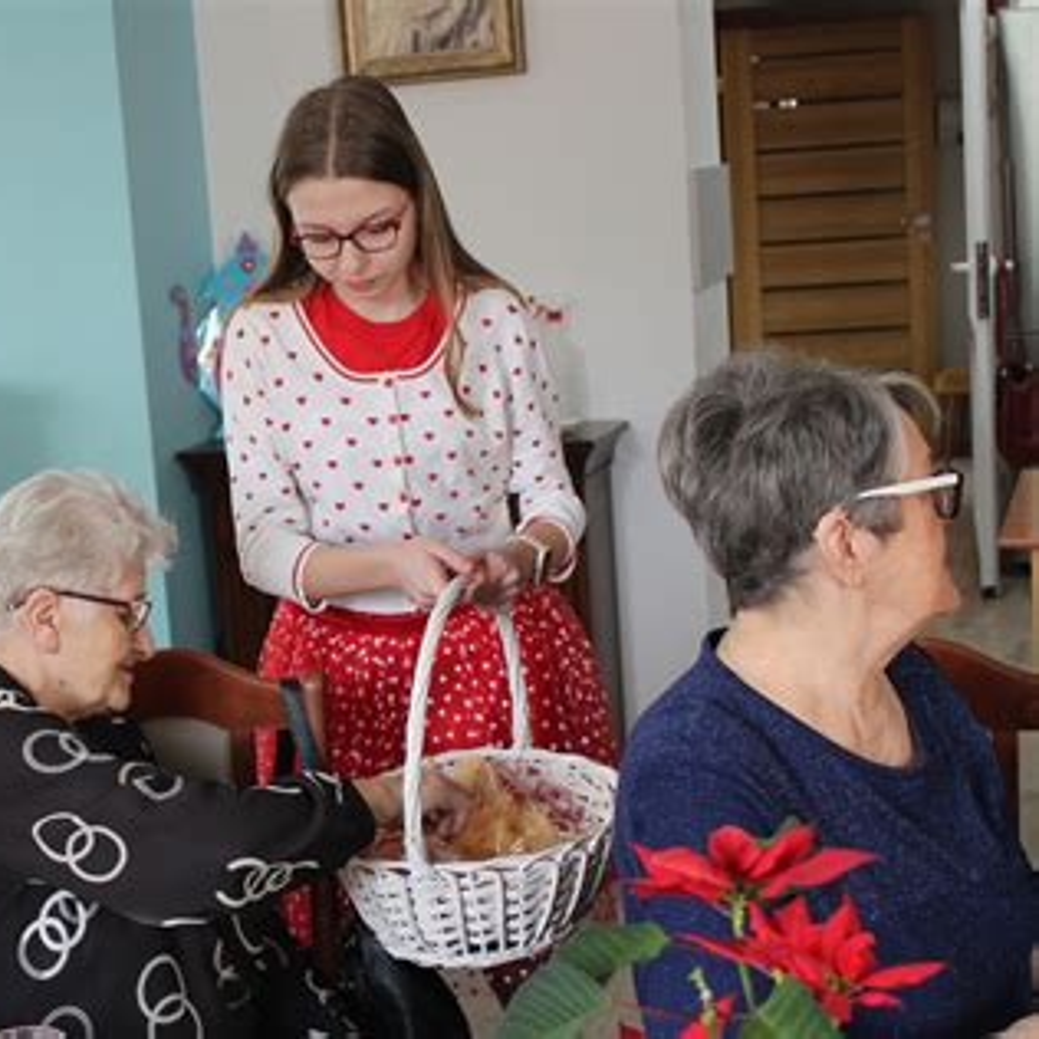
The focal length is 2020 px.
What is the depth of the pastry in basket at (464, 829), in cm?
197.1
